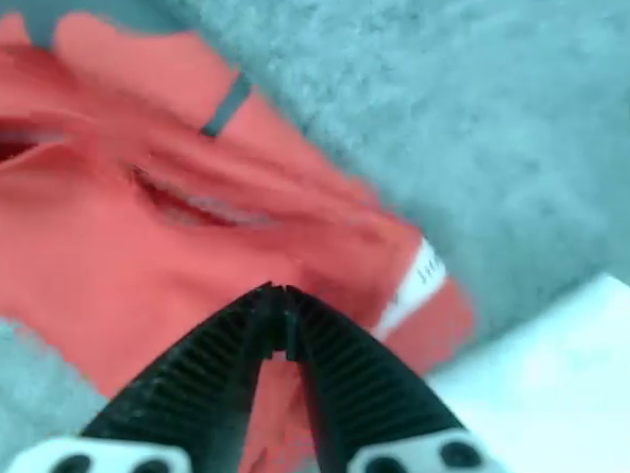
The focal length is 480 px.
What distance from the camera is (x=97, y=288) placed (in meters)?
0.136

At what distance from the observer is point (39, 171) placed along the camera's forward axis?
123 millimetres

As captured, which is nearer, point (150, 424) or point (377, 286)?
point (150, 424)

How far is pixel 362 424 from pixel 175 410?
0.034m

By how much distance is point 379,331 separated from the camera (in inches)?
5.36

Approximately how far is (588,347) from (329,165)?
0.100m

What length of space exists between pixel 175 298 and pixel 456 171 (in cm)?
8.7

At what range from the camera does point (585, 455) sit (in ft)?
0.556

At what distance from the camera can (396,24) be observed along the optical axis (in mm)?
119

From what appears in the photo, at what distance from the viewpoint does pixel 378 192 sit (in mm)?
139

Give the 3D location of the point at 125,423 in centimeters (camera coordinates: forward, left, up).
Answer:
(8.4, 3.3, -3.2)

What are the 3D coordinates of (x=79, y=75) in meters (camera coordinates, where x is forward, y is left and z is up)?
(0.114, 0.056, 0.038)

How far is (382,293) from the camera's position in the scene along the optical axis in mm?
132

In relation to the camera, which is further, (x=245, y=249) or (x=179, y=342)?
(x=245, y=249)

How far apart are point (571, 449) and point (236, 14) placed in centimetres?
17.5

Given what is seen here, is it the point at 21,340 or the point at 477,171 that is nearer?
the point at 477,171

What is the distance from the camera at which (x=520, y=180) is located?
0.139 meters

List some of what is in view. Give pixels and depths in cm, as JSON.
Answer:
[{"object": "red shirt", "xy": [118, 232], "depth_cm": 13.1}]
